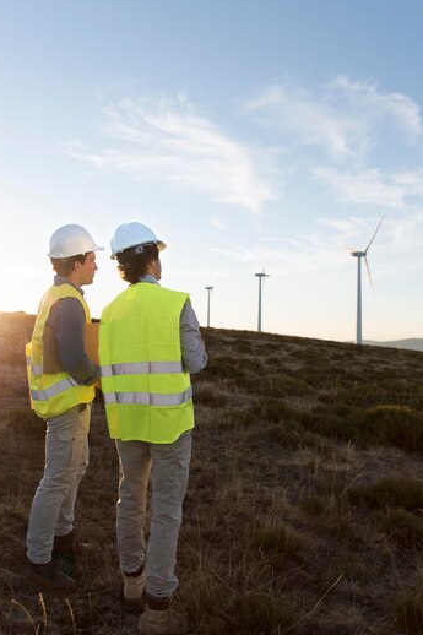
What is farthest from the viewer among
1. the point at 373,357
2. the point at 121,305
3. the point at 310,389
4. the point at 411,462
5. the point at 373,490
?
the point at 373,357

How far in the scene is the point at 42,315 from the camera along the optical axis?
3.88 meters

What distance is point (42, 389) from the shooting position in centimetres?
380

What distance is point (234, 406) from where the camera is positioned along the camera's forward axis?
415 inches

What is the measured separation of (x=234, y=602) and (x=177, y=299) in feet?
6.92

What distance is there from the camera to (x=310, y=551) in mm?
4739

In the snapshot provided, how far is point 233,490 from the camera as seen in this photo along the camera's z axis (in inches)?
231

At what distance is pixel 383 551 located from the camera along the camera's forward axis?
16.0ft

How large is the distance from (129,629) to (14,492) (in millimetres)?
2486

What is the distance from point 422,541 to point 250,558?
5.98 ft

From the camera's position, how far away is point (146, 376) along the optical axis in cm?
332

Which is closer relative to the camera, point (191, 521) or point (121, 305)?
point (121, 305)

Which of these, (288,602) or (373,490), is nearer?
(288,602)

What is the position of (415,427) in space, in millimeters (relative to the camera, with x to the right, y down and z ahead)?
(3583, 1935, 9201)

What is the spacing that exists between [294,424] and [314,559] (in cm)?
447

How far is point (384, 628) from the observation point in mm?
3700

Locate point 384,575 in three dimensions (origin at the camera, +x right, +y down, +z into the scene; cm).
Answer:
(147, 220, 449)

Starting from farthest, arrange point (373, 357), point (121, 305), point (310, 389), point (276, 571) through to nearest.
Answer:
1. point (373, 357)
2. point (310, 389)
3. point (276, 571)
4. point (121, 305)

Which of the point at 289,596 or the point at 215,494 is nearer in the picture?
the point at 289,596

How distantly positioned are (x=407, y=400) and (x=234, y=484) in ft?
27.0

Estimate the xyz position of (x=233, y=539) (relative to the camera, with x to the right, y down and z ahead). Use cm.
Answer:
(20, 205, 481)

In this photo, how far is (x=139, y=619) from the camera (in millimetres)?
3494

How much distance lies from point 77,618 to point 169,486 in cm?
116
